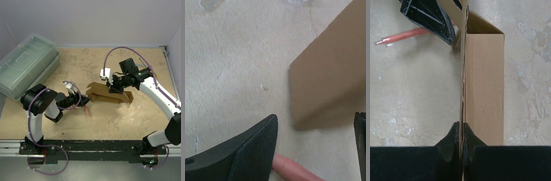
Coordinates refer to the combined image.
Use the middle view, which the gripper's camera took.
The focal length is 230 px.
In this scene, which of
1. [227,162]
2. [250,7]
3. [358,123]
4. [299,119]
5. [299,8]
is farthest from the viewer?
[299,8]

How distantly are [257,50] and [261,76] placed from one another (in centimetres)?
2.2

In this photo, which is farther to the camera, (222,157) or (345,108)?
(345,108)

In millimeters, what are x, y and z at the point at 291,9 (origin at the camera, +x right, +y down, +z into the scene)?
(16, -79, 217)

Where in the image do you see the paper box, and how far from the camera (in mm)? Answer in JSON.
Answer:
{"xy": [352, 67], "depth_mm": 120}

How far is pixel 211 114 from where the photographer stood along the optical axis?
0.150 metres

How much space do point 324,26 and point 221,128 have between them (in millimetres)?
146

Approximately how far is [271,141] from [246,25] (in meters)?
0.099

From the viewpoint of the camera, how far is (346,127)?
189mm

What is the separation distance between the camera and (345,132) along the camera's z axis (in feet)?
0.613

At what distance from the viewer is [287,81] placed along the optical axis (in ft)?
0.597

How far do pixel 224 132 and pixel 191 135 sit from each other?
0.018 meters

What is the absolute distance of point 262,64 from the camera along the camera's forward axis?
17.9cm

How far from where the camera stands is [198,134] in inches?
5.60

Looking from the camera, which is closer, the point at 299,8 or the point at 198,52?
the point at 198,52

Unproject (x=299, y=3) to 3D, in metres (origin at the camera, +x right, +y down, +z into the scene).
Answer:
(0.024, -0.088, 0.226)

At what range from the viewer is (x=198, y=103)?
0.149 m

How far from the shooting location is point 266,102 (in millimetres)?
167
